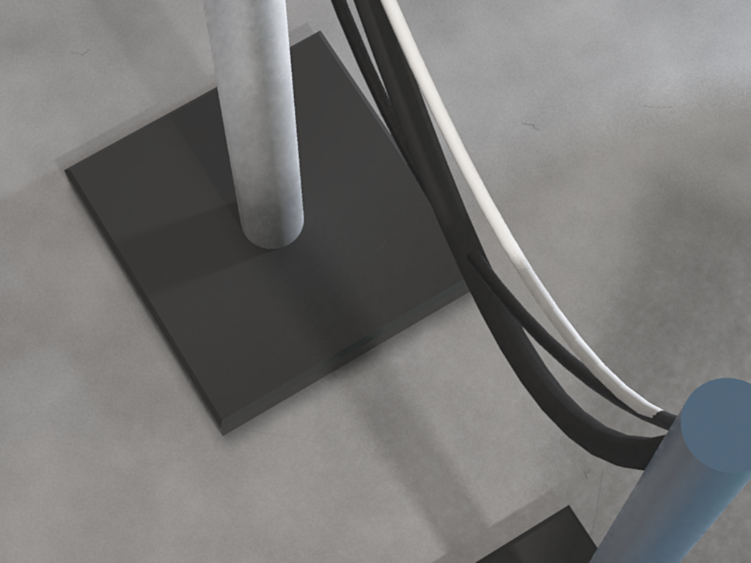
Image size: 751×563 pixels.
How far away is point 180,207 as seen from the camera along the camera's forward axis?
2.307 ft

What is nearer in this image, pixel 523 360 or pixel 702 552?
pixel 523 360

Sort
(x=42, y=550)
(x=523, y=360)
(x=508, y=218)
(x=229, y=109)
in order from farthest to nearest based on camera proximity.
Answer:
(x=508, y=218) → (x=42, y=550) → (x=229, y=109) → (x=523, y=360)

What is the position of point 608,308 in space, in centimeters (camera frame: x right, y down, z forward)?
(9.0, 1.0, 70.6)

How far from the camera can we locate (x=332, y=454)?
686mm

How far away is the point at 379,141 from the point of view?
71.3 cm

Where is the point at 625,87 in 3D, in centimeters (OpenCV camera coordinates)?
(10.1, -7.8, 73.8)

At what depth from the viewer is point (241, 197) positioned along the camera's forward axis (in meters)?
0.659

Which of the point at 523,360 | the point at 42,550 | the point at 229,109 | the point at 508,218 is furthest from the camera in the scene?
the point at 508,218

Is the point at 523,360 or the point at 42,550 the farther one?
the point at 42,550

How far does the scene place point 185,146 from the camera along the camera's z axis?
0.712 metres

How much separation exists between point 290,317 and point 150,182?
0.077m

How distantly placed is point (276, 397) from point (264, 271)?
0.161ft

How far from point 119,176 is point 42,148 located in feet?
0.135

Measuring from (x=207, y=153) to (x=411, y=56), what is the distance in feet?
1.036

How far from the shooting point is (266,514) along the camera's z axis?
0.678 meters

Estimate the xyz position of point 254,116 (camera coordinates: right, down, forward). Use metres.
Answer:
(-0.039, -0.053, 0.585)

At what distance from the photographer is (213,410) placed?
67.7 centimetres

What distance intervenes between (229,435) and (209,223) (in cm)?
8.2

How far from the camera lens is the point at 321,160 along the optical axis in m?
0.710

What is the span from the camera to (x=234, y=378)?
68.0 centimetres

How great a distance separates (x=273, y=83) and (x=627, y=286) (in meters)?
0.202
